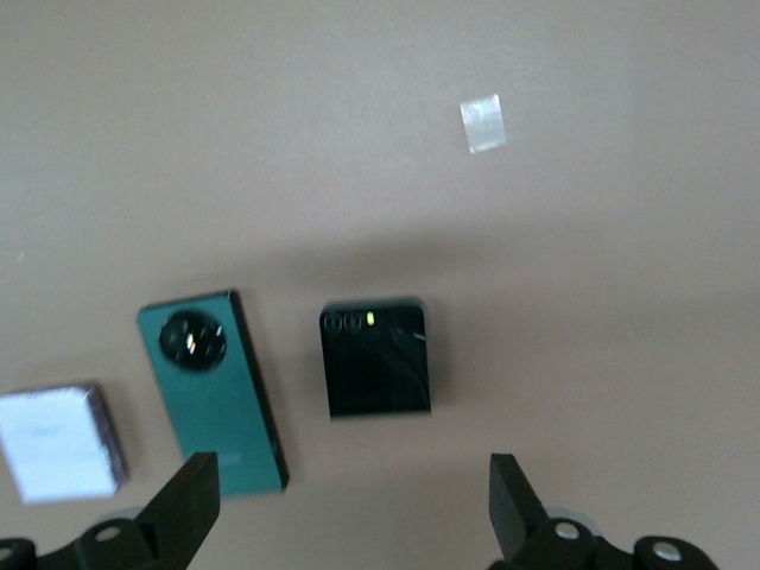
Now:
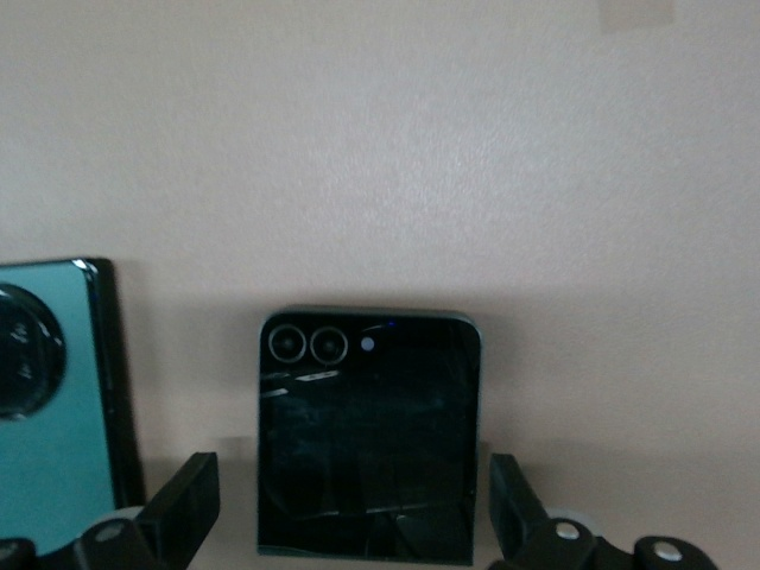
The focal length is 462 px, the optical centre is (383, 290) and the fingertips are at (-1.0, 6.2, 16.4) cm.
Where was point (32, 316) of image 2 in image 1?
[208, 323]
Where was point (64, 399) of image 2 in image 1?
[228, 360]
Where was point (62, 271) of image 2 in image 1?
[219, 300]
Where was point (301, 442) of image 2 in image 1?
[344, 366]
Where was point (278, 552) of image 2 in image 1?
[340, 417]
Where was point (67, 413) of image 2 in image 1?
[230, 366]
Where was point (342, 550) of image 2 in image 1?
[370, 412]
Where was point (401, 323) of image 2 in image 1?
[384, 309]
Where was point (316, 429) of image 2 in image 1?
[351, 360]
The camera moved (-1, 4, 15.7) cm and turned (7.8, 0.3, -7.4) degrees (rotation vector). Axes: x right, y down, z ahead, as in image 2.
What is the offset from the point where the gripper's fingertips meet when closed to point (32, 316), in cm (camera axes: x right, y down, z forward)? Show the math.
Same point in image 1: (208, 323)
Lens distortion: small
Corrected for the turn = (208, 323) rotated by (-7.8, -0.3, 7.4) degrees = (195, 364)
Parallax in x = 195 − 32 = 163 px
Pixels from centre = 195 − 383 = -188 px
Depth = (focal length × move right − pixels from centre × move ahead) / parallax = (462 × (-1) − (-188) × 15.7) / 163 = (-462 − (-2951.6)) / 163 = 2489.6 / 163 = 15.3 cm
Right of the camera ≈ -11.8 cm
Down from the camera ≈ 0.9 cm
Offset = (right, down, depth) − fingertips = (-11.8, 0.9, 15.3) − (-1.0, 6.2, 16.4) = (-10.8, -5.3, -1.1) cm
Between the fingers? no
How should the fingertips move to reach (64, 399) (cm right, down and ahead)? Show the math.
Same point in image 1: (228, 360)
Lens distortion: small
Corrected for the turn = (228, 360) rotated by (-7.8, -0.3, 7.4) degrees = (209, 404)
Parallax in x = 209 − 64 = 145 px
Pixels from centre = 209 − 383 = -174 px
Depth = (focal length × move right − pixels from centre × move ahead) / parallax = (462 × (-1) − (-174) × 15.7) / 145 = (-462 − (-2731.8)) / 145 = 2269.8 / 145 = 15.7 cm
Right of the camera ≈ -11.0 cm
Down from the camera ≈ 3.8 cm
Offset = (right, down, depth) − fingertips = (-11.0, 3.8, 15.7) − (-1.0, 6.2, 16.4) = (-10.0, -2.4, -0.7) cm
Between the fingers? no
